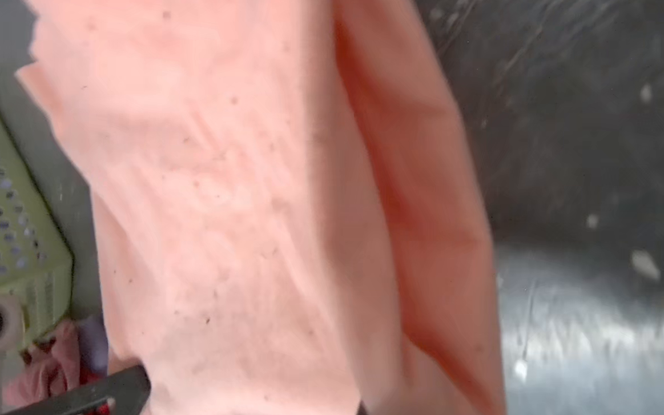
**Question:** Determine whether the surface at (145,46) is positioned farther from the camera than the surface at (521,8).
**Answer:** Yep.

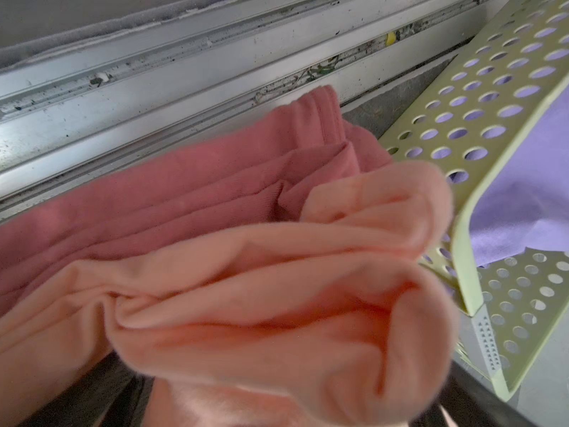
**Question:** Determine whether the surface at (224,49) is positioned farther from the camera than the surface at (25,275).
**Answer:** Yep.

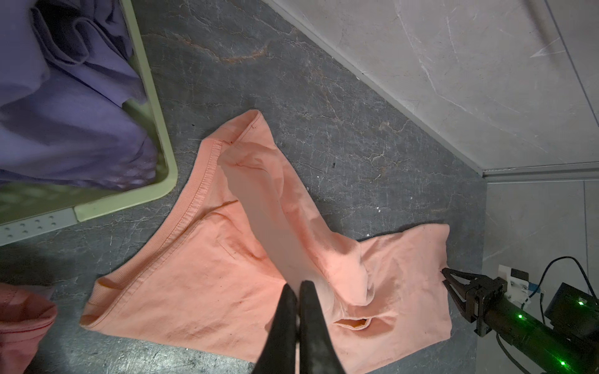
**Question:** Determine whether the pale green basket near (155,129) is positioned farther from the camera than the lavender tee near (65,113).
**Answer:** Yep.

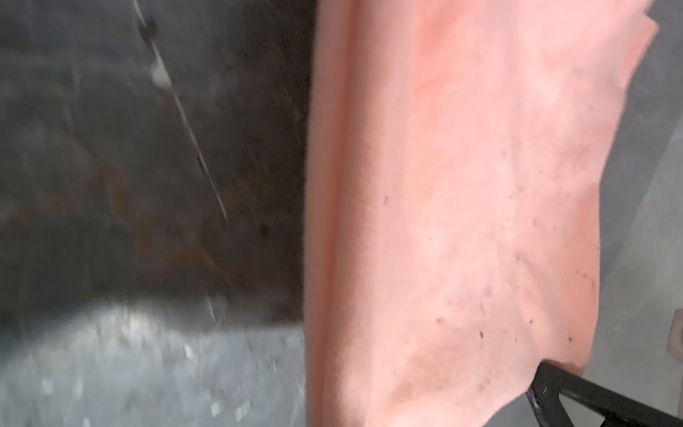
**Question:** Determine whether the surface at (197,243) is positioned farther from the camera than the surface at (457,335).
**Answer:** Nope.

